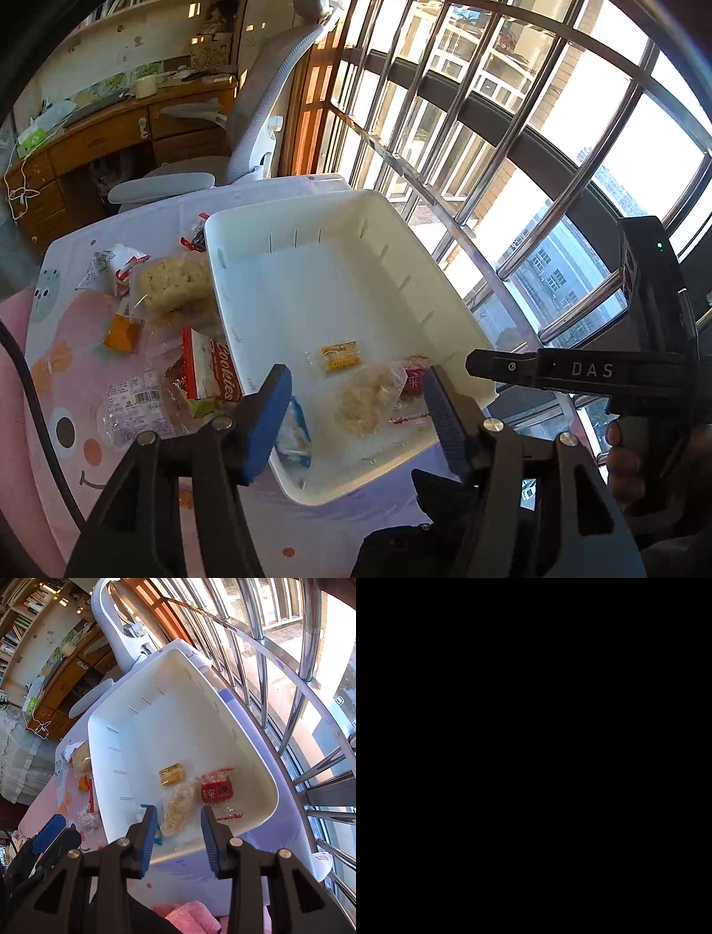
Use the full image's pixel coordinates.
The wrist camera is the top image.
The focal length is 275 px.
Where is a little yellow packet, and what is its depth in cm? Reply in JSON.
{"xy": [339, 354], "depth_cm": 30.2}
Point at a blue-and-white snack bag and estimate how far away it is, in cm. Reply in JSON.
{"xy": [292, 430], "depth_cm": 24.9}
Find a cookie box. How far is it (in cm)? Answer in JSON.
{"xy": [214, 368], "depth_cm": 22.5}
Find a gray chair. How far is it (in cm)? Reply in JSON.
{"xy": [266, 102], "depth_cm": 39.8}
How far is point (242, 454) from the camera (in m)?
0.067
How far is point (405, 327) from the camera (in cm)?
36.2
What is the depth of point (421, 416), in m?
0.293
